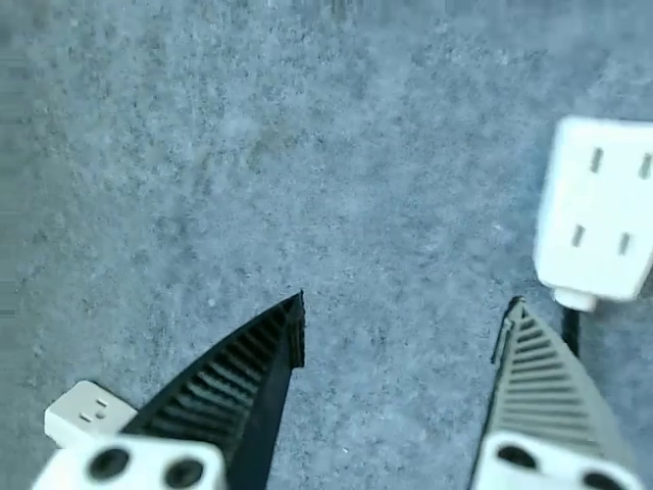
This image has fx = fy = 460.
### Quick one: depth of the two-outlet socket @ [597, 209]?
Around 13.5cm.

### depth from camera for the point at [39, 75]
I'd say 21.6cm.

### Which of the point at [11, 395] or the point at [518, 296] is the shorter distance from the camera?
I'd say the point at [518, 296].

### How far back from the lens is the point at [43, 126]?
22.5cm from the camera.

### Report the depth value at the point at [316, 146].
Roughly 17.8cm.

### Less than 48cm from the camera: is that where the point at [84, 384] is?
Yes.

